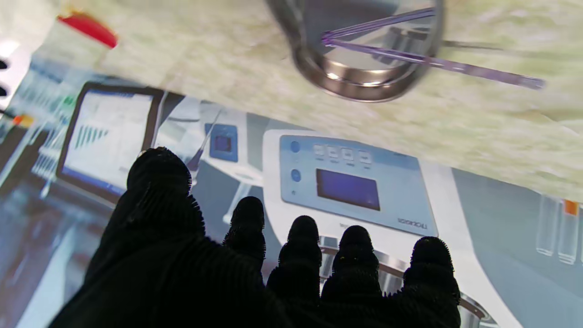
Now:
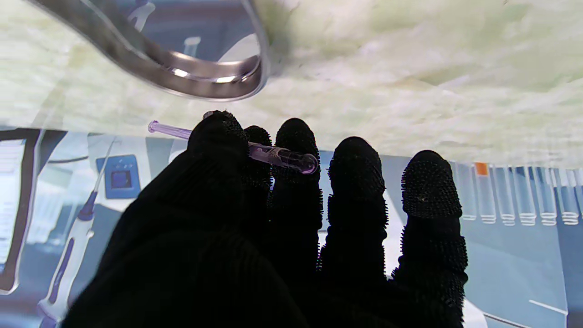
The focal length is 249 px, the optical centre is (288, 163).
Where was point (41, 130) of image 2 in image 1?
[165, 91]
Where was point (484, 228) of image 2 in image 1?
[559, 266]
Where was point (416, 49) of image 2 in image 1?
[550, 91]
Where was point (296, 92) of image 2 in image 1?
[416, 103]
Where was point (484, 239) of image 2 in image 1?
[556, 277]
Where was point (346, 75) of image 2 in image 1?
[473, 99]
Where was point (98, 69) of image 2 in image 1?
[261, 59]
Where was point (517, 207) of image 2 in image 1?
out of view
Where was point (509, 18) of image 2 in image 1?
out of view
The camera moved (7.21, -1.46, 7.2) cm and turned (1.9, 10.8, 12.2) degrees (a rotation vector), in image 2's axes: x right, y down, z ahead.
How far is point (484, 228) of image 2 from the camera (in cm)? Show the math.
In image 1: (559, 266)
Lens distortion: too large to triangulate
Estimated depth ~ 46.9 cm
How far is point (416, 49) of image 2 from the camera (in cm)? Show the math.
In image 1: (550, 91)
Lens distortion: too large to triangulate
Estimated depth ~ 16.8 cm
